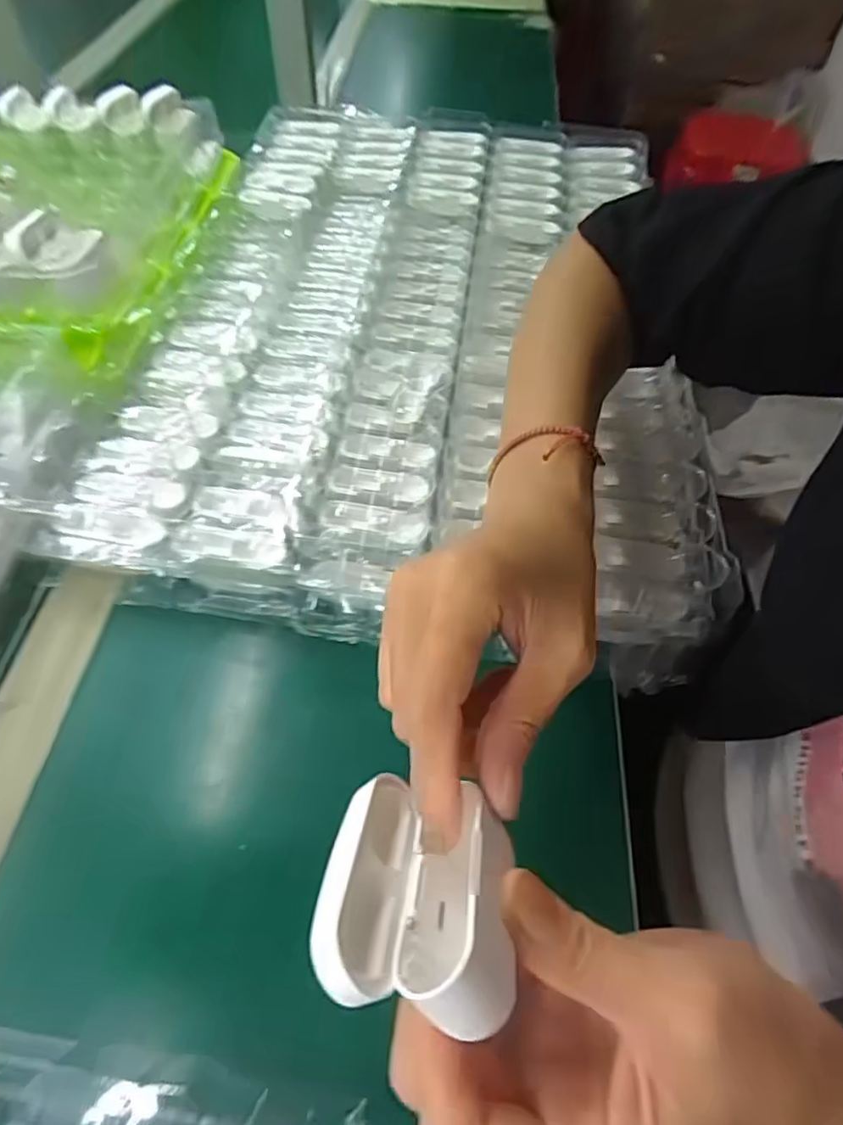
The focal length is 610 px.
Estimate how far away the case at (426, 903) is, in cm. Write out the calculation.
Endpoints: (463, 780), (463, 1033)
Real size ≈ 7.0 cm
Size in the image = 1033 - 780 = 253 px
Depth = focal length * real size / size in the image = 610 * 7.0 / 253 = 16.9 cm
